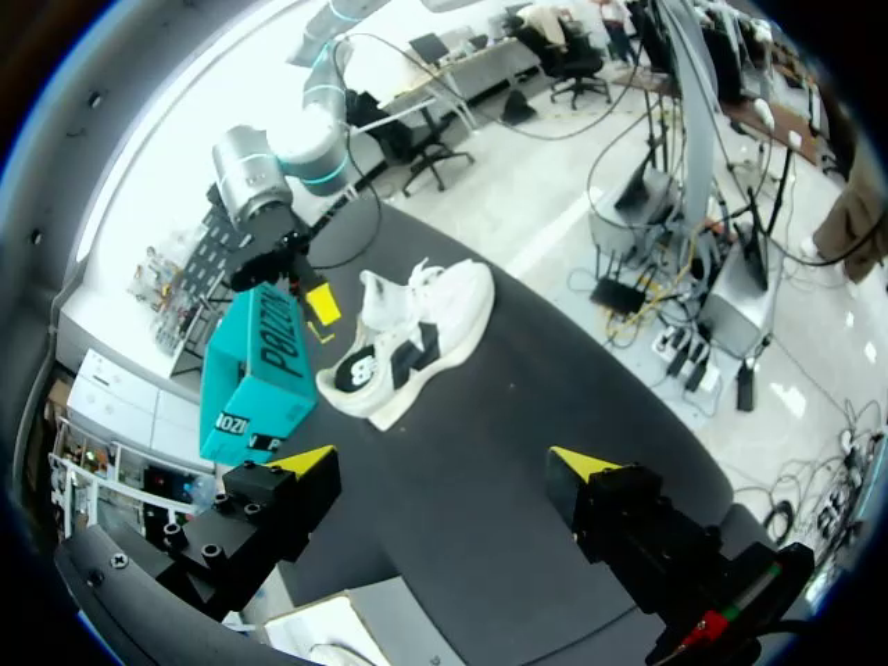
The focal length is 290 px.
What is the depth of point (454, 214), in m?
1.867
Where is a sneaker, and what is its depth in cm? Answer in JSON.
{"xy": [421, 326], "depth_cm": 37.3}
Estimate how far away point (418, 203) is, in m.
2.170
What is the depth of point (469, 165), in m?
2.094
